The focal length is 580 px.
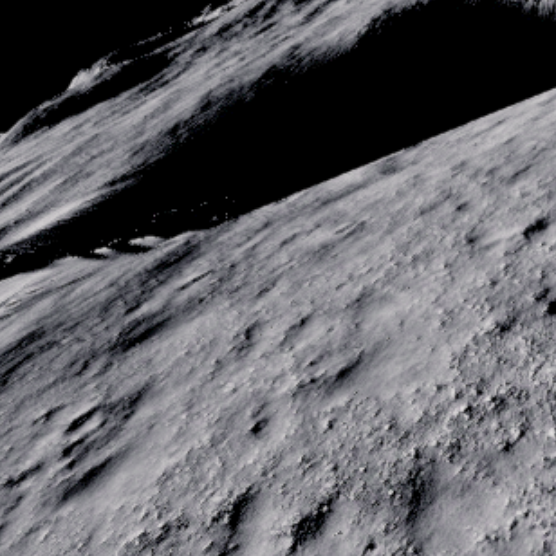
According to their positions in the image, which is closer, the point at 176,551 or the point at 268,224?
the point at 176,551

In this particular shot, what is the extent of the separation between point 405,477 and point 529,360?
203cm

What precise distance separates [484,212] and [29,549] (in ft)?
28.8

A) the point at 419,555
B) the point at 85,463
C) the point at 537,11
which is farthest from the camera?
the point at 537,11

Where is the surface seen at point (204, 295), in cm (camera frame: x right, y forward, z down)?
(-155, 1271, 40)

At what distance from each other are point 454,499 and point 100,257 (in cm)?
1993

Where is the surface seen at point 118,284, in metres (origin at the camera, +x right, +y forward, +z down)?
(-4.37, 16.40, 0.21)

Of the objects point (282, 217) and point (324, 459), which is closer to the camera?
point (324, 459)

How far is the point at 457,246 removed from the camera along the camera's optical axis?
9484mm

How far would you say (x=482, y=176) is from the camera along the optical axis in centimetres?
1155

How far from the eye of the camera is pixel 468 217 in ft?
33.5

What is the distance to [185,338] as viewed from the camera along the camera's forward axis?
11220 mm

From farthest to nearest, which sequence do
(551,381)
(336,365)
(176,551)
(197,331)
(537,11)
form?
(537,11) → (197,331) → (336,365) → (176,551) → (551,381)

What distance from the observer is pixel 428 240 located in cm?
1014

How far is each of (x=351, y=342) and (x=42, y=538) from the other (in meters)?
4.96

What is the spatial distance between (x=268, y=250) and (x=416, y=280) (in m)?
4.92

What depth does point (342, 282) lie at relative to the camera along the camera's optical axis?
10.3 metres

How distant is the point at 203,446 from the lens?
788 cm

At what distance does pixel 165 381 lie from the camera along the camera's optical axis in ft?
32.9

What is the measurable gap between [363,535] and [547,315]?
11.7 feet

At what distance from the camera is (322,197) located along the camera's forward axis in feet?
50.6

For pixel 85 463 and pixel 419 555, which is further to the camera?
pixel 85 463

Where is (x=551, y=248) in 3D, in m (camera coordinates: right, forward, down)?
(3.99, 8.16, -0.42)
